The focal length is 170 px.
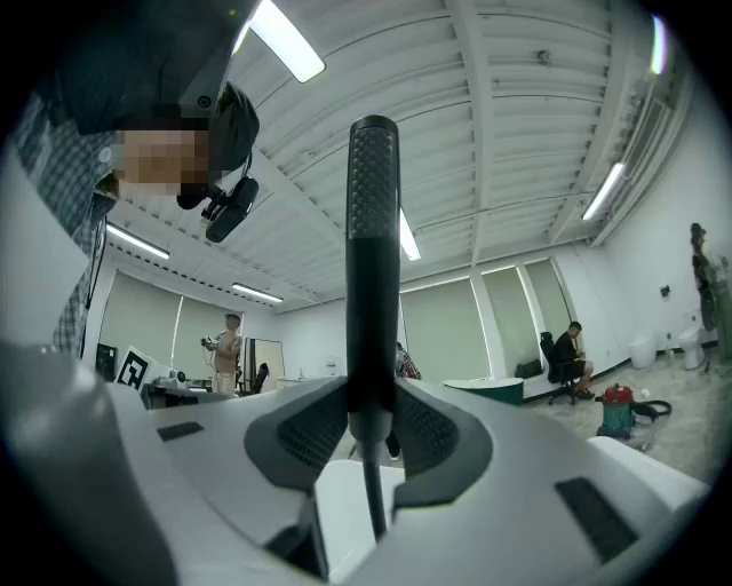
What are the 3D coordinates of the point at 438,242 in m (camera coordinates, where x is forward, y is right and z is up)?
(2.952, 1.261, 0.908)

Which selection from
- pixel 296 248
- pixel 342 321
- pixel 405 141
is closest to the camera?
pixel 405 141

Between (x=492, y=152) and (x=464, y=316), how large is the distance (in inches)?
115.93

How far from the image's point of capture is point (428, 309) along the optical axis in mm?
3731

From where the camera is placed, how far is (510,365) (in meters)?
2.578

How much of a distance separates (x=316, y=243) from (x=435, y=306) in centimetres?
275.7

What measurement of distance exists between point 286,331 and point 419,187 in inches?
204.83

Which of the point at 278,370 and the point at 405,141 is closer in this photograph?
the point at 405,141

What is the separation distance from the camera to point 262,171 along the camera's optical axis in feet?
4.464

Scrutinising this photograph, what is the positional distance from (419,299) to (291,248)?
288.0 centimetres

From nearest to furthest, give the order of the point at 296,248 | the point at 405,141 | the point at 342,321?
the point at 405,141 < the point at 296,248 < the point at 342,321

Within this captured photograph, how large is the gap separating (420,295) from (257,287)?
399.1 centimetres

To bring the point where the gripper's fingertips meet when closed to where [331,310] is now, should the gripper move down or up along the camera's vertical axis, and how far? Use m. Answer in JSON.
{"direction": "down", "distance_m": 0.451}

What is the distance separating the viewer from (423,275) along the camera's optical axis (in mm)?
3634

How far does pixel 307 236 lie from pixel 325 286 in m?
1.910

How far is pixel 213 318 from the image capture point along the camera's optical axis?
3.754 metres

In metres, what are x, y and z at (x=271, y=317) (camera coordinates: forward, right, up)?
(5.126, -3.142, -0.824)

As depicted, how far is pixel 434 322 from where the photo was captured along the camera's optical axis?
141.61 inches

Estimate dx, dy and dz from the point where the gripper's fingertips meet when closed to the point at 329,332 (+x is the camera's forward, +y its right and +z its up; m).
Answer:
(4.298, -1.016, -1.005)

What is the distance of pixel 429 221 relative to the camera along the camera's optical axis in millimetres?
2464

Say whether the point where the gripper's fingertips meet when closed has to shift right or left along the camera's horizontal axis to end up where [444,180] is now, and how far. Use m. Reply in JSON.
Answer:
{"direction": "right", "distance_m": 0.919}

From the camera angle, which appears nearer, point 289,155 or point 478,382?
point 289,155

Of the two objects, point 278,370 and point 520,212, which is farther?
point 278,370

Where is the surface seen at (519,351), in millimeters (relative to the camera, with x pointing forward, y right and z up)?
(2563, 2849, -1132)

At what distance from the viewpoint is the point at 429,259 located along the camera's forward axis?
349.0 centimetres

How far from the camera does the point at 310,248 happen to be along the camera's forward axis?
2.855 metres

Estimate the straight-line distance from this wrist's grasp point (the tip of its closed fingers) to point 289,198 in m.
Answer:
2.089
